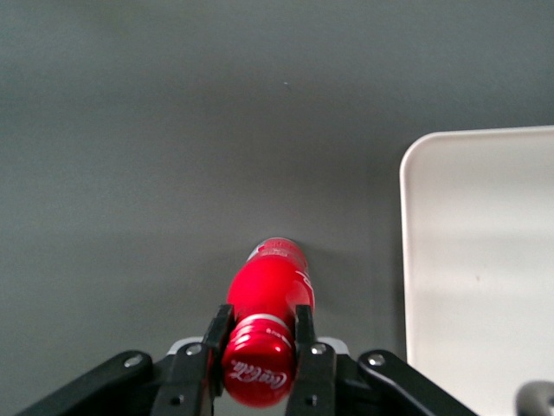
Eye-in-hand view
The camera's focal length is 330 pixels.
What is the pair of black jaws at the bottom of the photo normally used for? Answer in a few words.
Gripping and holding objects

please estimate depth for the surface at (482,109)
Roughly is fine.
0.30 m.

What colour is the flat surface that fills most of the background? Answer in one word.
Grey

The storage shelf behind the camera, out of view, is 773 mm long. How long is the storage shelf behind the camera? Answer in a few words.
773 mm

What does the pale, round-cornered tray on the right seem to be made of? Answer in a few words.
Smooth plastic

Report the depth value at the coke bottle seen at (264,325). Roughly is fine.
0.12 m.

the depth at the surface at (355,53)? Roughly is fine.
0.30 m.

